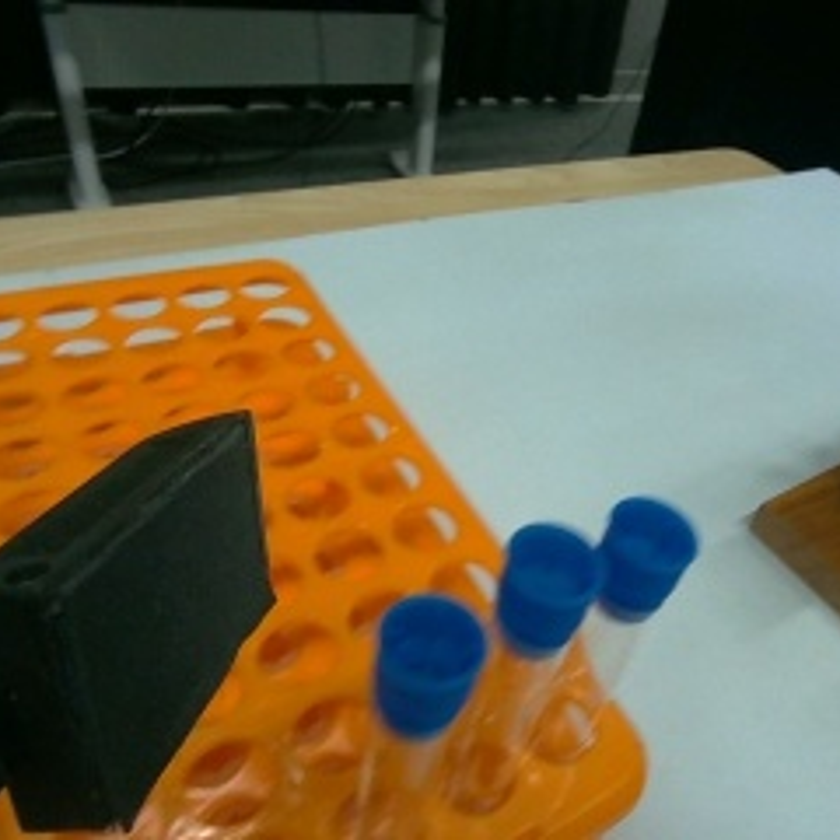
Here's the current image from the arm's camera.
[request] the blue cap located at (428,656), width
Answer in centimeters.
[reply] 1.5 cm
